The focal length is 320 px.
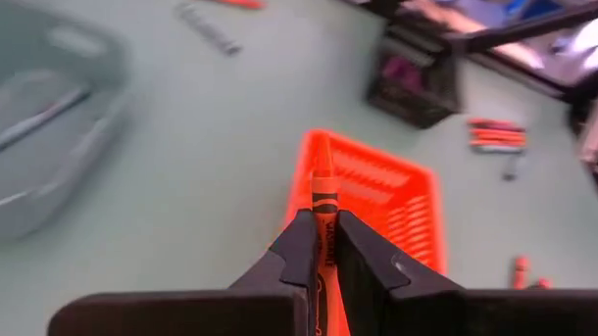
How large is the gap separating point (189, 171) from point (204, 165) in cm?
1.4

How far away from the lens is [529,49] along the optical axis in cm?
60.4

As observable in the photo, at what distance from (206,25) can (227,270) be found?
289 millimetres

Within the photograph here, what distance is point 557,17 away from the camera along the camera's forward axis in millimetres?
498

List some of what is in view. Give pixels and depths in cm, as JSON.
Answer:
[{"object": "orange crayon", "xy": [323, 203], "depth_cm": 9.7}]

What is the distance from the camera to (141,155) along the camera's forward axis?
0.849ft

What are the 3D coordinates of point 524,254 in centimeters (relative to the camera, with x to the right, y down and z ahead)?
(25.0, 9.6, 34.9)

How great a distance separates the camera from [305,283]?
0.061 metres

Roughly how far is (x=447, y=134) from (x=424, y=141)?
49 millimetres

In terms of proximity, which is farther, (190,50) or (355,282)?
(190,50)

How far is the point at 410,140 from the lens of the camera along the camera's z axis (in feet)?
1.265

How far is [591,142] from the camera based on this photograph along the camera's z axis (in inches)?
19.77

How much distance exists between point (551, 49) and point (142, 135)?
72.5 centimetres

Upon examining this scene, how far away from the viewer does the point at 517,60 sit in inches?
23.04

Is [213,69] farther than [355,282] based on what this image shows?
Yes

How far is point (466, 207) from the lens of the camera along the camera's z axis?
1.178 feet

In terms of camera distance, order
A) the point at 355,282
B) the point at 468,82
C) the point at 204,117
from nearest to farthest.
the point at 355,282 < the point at 204,117 < the point at 468,82

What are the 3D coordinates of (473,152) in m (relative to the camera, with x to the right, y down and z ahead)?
(0.231, -0.021, 0.419)
